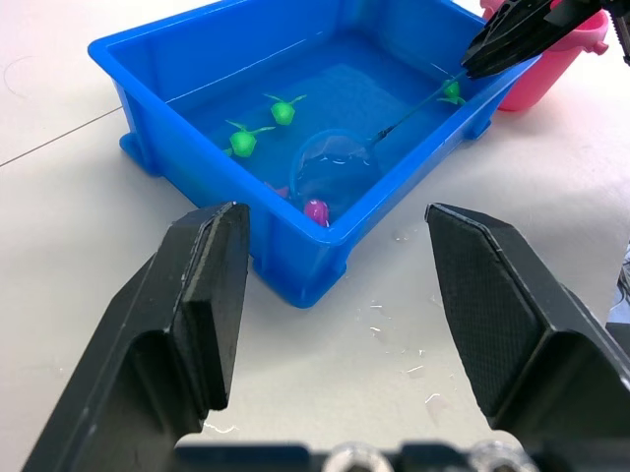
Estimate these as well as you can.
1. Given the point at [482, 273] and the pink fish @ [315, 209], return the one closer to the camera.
The point at [482, 273].
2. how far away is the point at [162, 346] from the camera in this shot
Around 2.2 inches.
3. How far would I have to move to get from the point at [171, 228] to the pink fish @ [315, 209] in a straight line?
About 6.9 inches.
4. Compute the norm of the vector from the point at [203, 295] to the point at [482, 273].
The distance is about 1.9 inches.
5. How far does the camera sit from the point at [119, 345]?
It's about 2.1 inches away.
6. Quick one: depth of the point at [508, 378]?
Close to 2.4 inches.
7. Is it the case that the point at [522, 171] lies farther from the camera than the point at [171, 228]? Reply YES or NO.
YES
